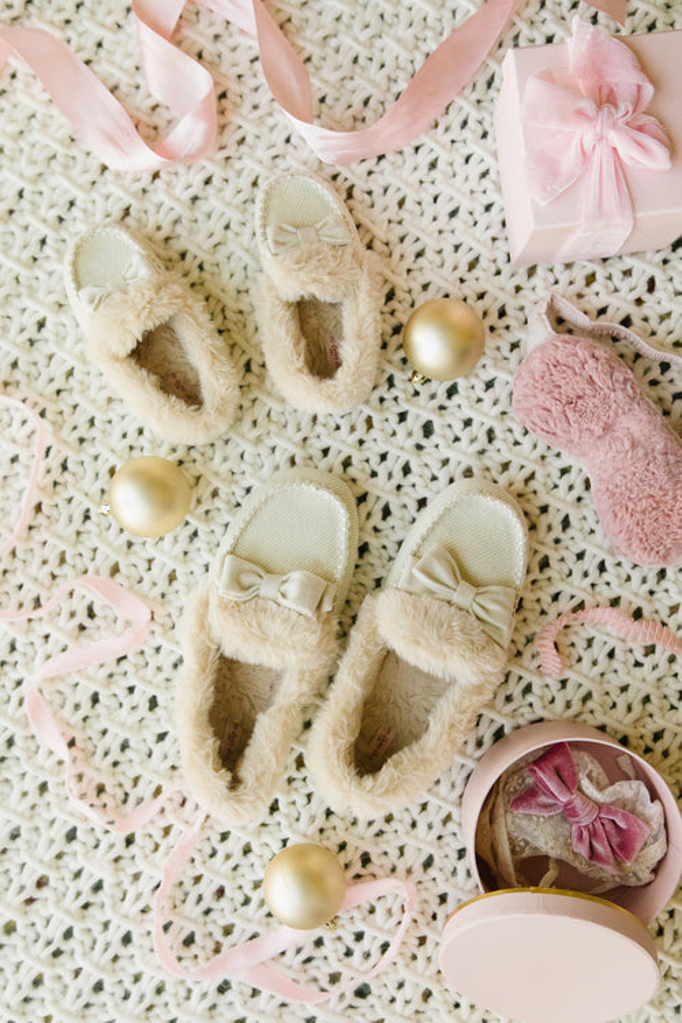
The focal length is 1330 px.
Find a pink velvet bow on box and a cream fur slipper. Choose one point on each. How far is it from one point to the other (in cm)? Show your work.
Pink velvet bow on box: at (592, 138), depth: about 91.7 cm
Cream fur slipper: at (263, 639), depth: about 93.4 cm
Offset across the image: about 41.4 cm
Depth offset = 93.4 - 91.7 = 1.7 cm
Distance = sqrt(offset across the image^2 + depth offset^2) = sqrt(41.4^2 + 1.7^2) = 41.4 cm
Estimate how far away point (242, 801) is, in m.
0.93
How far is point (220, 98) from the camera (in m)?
1.00
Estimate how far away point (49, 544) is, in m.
1.00
